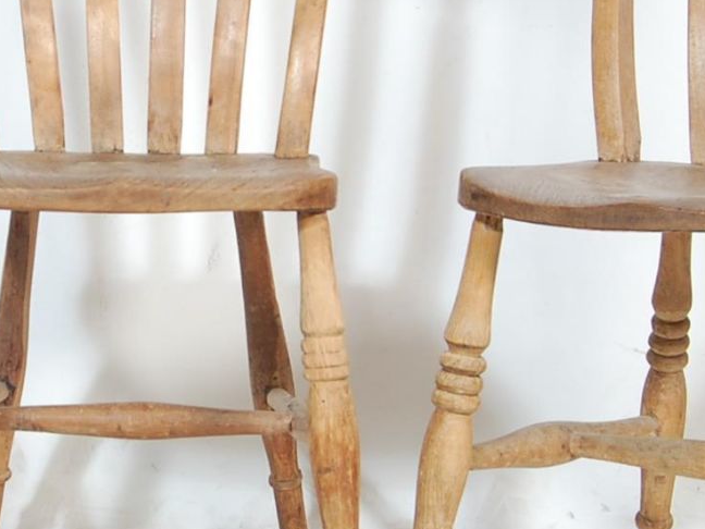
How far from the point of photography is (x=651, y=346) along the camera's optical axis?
7.57ft

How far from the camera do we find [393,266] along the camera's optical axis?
2.59 m

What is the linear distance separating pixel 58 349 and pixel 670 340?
79 centimetres

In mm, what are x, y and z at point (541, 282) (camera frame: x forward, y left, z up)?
(2620, -248, -23)

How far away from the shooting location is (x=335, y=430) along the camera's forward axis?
1.98 metres

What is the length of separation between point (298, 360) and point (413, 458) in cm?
21

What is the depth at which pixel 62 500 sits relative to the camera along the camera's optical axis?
2547 millimetres

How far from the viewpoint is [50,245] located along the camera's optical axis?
2528 millimetres

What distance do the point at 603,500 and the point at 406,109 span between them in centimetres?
58

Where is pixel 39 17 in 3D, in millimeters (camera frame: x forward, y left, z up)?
(2137, 350, 277)

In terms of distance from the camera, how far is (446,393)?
198 centimetres

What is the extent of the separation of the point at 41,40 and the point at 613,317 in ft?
2.97

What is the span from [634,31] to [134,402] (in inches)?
31.3

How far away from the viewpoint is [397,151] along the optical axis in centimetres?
257

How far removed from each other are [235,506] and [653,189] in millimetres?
874

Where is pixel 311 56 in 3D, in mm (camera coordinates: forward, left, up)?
(2133, 45, 230)

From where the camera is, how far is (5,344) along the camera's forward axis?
2.27 m

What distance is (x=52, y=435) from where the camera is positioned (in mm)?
2555
